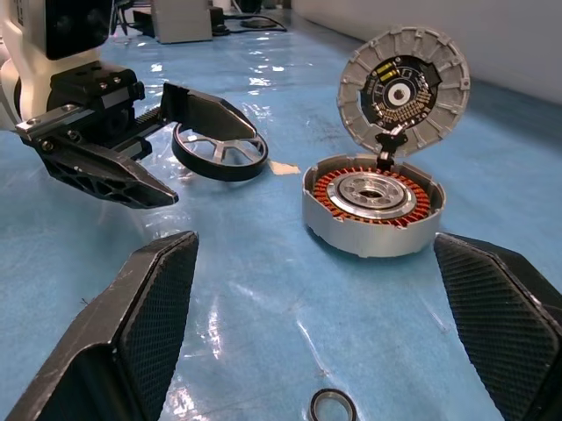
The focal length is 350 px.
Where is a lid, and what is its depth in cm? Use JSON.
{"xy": [405, 82], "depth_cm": 23.5}
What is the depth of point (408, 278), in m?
0.210
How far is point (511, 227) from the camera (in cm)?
25.0
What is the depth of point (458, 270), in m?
0.091
